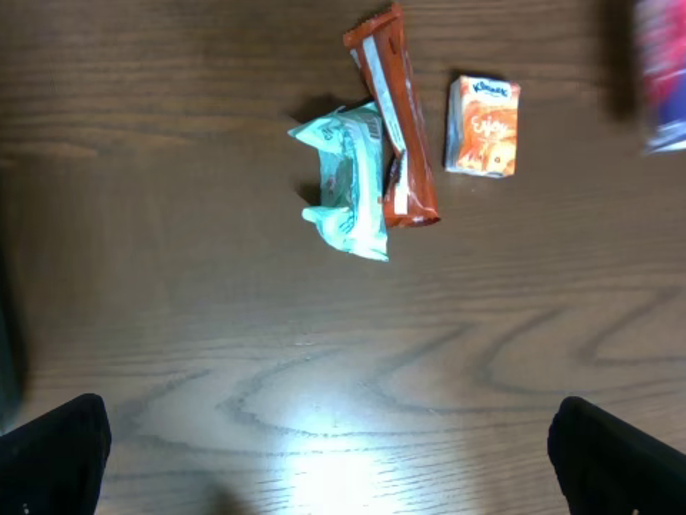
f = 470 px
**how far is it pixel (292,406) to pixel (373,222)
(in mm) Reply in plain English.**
Close to 165 mm.

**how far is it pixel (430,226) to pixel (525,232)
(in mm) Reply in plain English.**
Close to 84 mm.

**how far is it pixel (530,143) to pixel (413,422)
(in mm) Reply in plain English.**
Close to 258 mm.

